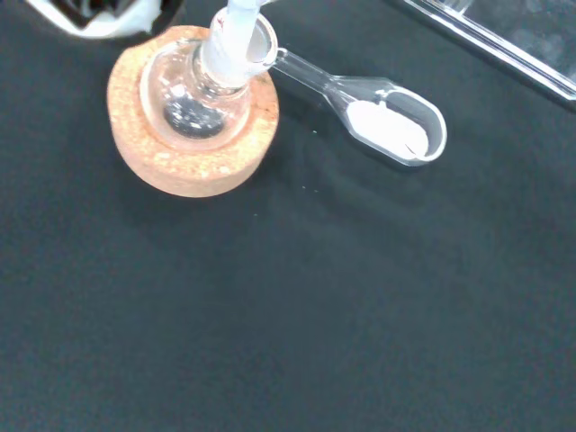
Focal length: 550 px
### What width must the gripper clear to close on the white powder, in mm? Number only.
20

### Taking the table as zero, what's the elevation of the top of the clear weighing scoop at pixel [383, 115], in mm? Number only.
23

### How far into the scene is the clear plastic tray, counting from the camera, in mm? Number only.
361

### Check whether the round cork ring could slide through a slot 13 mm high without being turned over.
no

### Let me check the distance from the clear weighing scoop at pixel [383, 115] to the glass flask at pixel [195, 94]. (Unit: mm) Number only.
109

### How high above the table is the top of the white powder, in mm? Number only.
17

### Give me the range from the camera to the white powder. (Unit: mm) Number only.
300

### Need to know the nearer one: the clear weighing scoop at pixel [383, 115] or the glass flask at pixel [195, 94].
glass flask

